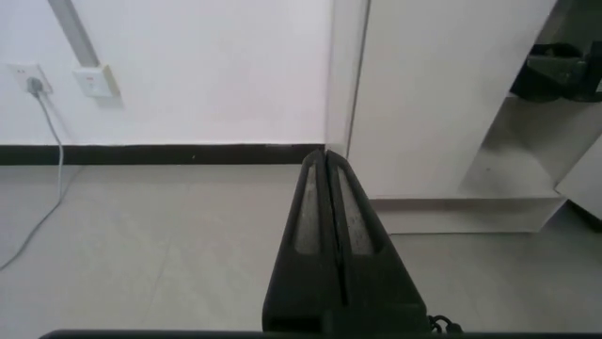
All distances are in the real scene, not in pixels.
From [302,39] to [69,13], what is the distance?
395mm

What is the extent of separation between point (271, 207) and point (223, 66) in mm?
295

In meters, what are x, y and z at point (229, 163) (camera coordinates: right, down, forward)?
(-0.160, -0.023, 0.715)

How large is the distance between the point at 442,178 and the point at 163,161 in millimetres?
587

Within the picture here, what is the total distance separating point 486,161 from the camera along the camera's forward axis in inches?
22.58

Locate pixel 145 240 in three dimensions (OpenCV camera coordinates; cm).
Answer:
(-29.1, 12.9, 58.2)

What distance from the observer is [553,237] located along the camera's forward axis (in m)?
0.607

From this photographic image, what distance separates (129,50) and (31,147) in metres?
0.350

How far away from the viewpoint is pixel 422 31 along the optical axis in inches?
13.41

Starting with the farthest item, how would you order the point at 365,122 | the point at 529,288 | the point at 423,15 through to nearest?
the point at 529,288 > the point at 365,122 > the point at 423,15

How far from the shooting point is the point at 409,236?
60.4 centimetres

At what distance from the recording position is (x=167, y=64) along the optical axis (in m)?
0.575

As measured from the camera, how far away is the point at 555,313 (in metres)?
0.503

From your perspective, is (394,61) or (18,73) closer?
(394,61)

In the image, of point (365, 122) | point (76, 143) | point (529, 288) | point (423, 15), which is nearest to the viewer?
point (423, 15)

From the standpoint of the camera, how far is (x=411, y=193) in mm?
521

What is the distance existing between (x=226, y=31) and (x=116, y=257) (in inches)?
17.97

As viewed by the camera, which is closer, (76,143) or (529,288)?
(529,288)

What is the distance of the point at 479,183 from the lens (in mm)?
541

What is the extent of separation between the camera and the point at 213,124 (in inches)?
26.01

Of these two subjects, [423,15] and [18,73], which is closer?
[423,15]

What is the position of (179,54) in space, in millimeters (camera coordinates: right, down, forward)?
(-219, -221, 565)

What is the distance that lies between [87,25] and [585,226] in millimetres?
1042
